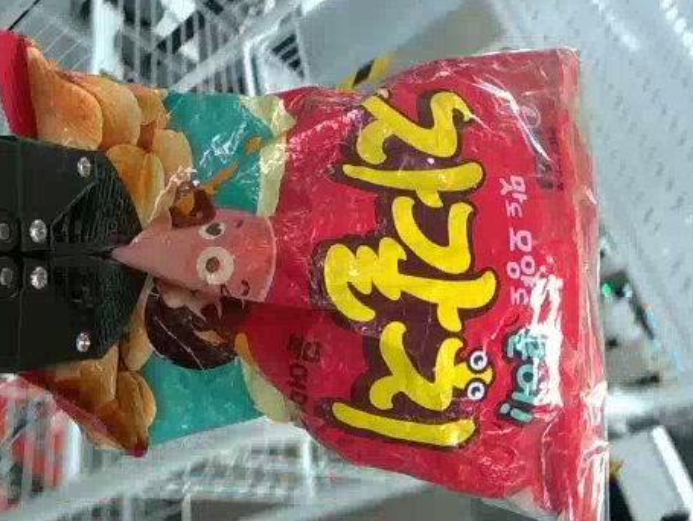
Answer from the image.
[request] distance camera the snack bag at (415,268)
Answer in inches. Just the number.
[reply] 6.7
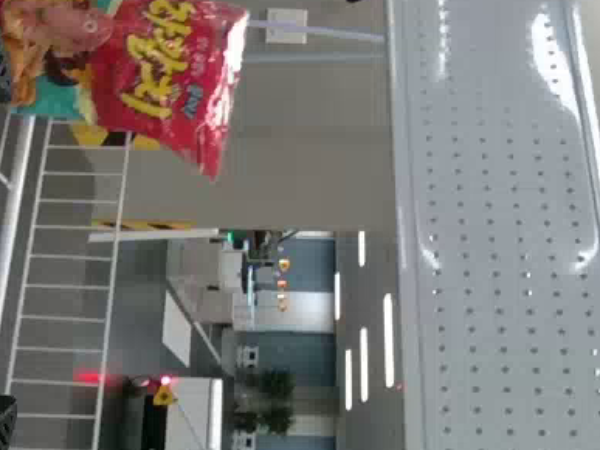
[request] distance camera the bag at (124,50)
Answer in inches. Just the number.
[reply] 19.3
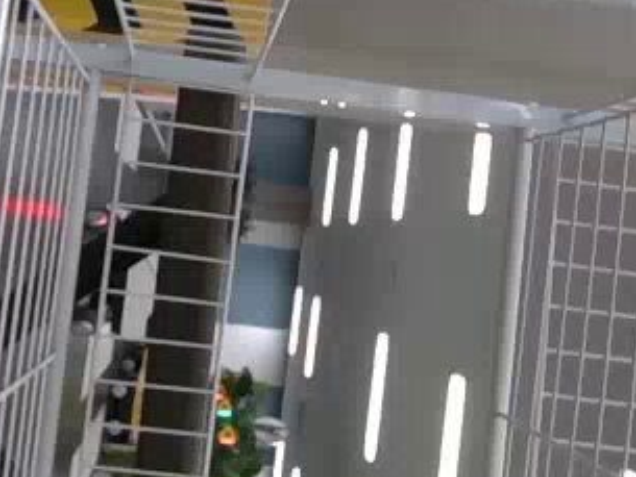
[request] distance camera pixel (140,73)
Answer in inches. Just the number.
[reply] 19.5
